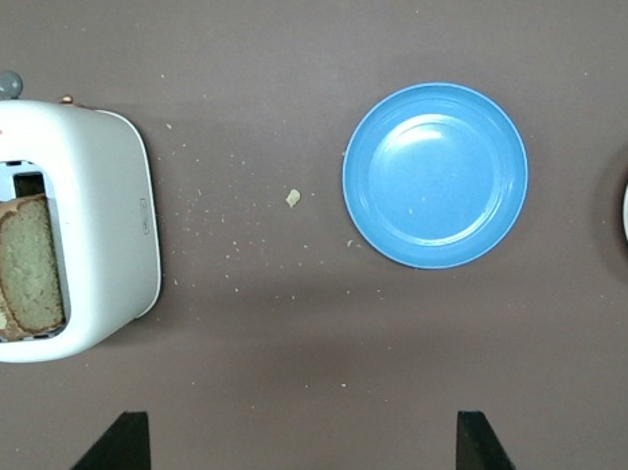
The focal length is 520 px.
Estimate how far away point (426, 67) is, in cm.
56.9
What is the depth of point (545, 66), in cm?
56.8
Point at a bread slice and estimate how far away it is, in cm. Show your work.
Pixel: (12, 250)
Endpoints: (4, 203), (26, 337)
Apparent span = √((26 - 4)² + (337 - 203)²) = 136 px
Real span ≈ 10.4 cm
Distance = focal length · real span / apparent span = 520 · 10.4 / 136 = 39.8 cm
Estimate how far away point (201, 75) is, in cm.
57.0
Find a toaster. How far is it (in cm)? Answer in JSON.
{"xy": [8, 149], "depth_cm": 42.0}
